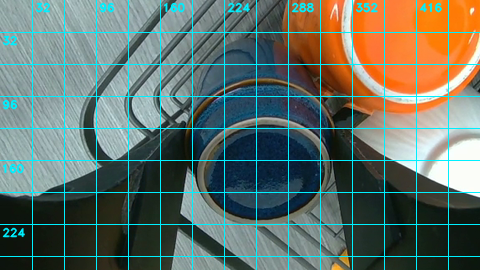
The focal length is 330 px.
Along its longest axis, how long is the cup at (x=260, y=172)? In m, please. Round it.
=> About 0.09 m
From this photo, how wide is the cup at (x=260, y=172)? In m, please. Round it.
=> About 0.06 m
